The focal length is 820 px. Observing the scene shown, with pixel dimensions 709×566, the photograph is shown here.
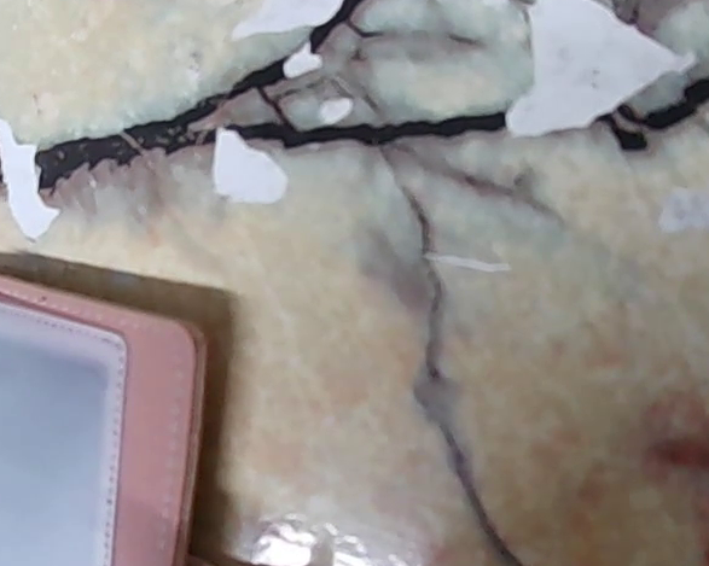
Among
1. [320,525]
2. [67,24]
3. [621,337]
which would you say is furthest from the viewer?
[67,24]

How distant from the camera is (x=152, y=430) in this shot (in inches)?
4.92

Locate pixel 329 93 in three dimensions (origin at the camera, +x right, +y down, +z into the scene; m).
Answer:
(-0.003, -0.028, 0.120)

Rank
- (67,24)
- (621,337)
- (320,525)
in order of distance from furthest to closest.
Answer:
(67,24)
(320,525)
(621,337)

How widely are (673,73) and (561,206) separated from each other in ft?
0.077

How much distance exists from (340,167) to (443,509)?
5.2 centimetres

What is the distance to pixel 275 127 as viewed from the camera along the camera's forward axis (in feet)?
0.410

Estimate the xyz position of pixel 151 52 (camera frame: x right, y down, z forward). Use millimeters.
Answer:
(-35, -41, 137)

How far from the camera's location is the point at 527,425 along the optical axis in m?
0.106

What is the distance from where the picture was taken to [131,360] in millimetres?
127

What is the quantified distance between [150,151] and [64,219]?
25 millimetres

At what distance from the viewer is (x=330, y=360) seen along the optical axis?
0.397ft

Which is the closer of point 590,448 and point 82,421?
point 590,448

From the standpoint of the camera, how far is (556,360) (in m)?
0.104

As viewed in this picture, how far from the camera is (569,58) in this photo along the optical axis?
0.102 metres

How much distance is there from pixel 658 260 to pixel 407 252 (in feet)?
0.117

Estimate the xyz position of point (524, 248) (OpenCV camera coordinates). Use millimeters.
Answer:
(23, -5, 106)

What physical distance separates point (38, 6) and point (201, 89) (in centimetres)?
5.2

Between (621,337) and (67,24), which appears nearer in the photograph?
(621,337)

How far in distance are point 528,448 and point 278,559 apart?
0.046m

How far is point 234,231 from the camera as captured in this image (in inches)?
5.08

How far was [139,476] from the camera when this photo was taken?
0.126 meters
